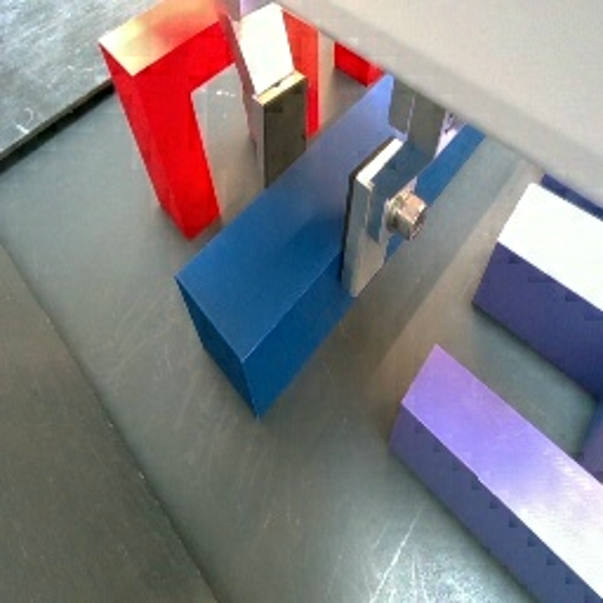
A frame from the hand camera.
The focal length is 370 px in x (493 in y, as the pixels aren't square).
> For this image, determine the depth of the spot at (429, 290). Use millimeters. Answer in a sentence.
The z-distance from the camera to the spot at (429, 290) is 164 millimeters.
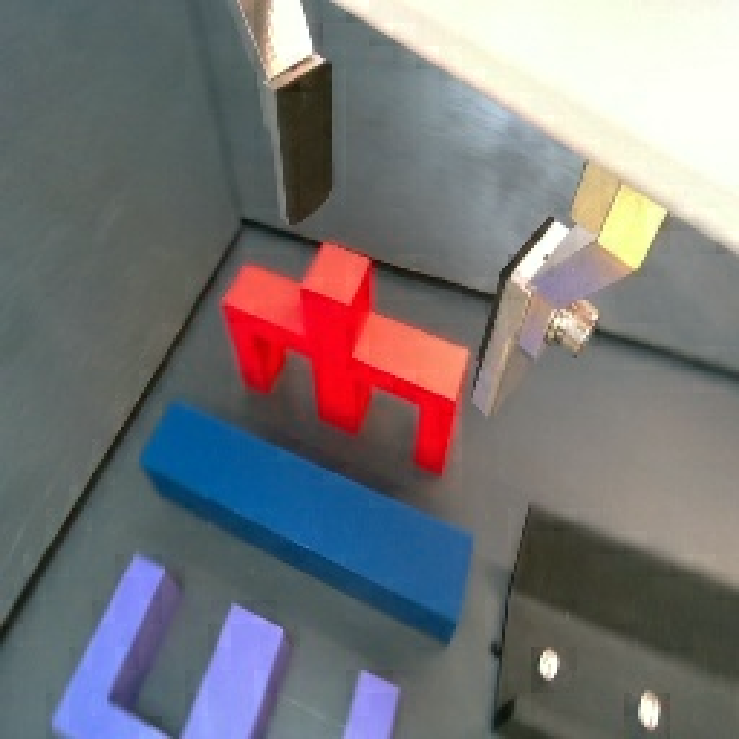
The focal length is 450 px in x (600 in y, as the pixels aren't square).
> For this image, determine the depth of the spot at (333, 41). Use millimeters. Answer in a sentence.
The z-distance from the camera to the spot at (333, 41) is 389 millimeters.
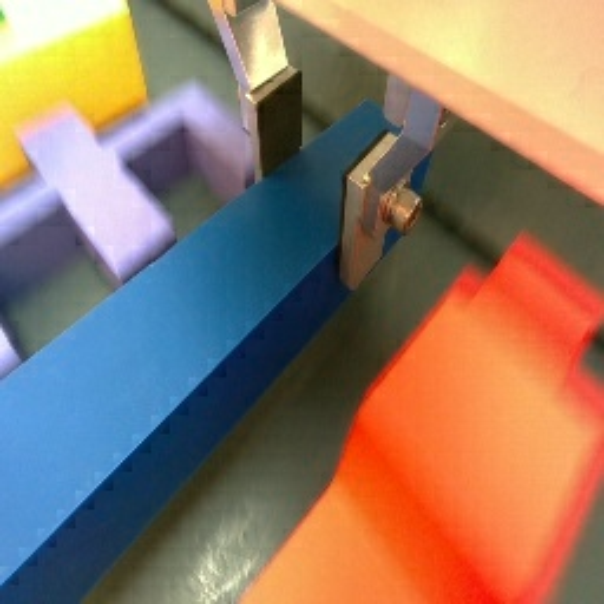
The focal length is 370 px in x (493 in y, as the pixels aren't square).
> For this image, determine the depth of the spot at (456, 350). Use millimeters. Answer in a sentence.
The z-distance from the camera to the spot at (456, 350) is 67 millimeters.
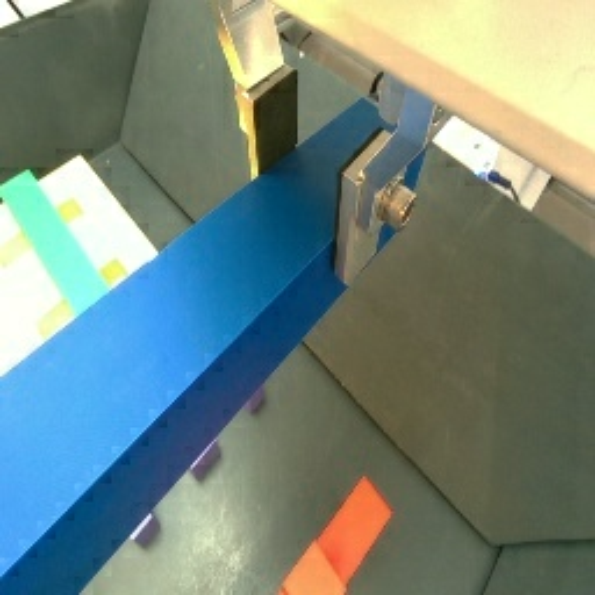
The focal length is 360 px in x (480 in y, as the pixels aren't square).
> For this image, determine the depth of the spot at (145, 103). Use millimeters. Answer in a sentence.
The z-distance from the camera to the spot at (145, 103) is 539 millimeters.
